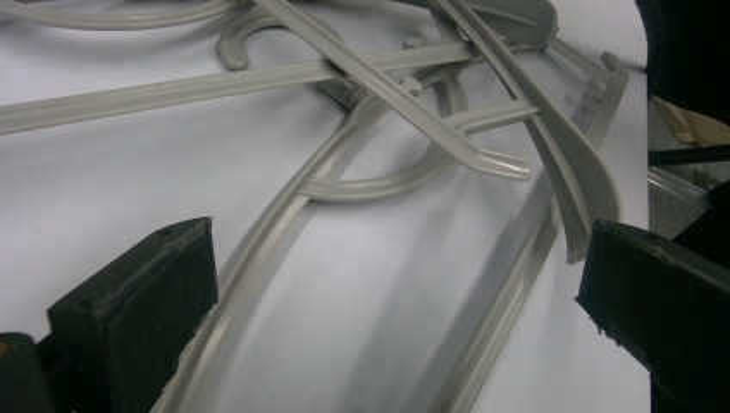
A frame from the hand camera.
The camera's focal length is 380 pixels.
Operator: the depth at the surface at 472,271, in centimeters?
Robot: 15.6 cm
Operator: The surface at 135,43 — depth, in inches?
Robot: 7.1 in
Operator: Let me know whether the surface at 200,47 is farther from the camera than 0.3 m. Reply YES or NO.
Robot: NO
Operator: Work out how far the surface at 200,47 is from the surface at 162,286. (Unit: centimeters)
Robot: 16.1 cm
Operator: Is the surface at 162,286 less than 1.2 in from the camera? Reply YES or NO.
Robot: NO
